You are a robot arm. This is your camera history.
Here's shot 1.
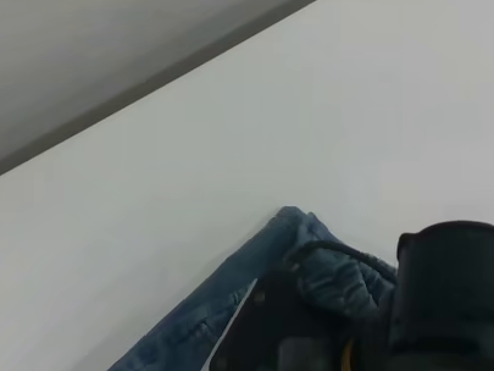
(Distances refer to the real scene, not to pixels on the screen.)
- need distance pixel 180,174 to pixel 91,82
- 152 millimetres.
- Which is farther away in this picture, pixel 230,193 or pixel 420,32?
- Pixel 420,32.
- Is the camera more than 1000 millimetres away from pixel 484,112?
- Nope.
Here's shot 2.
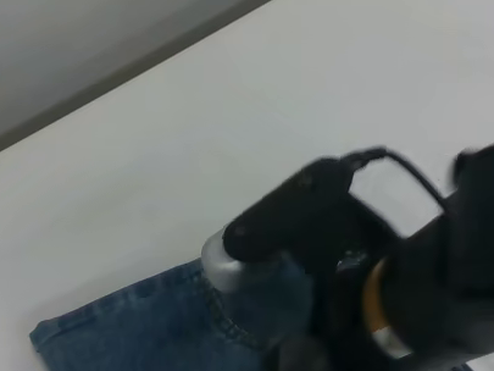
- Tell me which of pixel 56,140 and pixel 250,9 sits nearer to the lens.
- Pixel 56,140.
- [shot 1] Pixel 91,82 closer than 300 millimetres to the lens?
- Nope.
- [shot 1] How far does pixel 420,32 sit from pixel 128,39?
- 284 millimetres.
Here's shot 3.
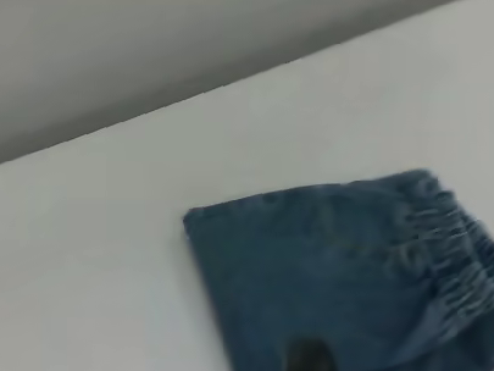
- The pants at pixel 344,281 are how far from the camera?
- 652 millimetres.
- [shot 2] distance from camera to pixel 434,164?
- 660 millimetres.
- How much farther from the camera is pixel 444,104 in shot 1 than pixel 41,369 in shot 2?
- 193 millimetres.
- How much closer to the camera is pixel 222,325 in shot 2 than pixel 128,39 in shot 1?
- 189 millimetres.
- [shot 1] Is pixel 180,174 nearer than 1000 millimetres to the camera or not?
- Yep.
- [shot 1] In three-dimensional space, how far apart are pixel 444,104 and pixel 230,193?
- 230 millimetres.
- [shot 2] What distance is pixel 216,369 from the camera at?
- 499 millimetres.
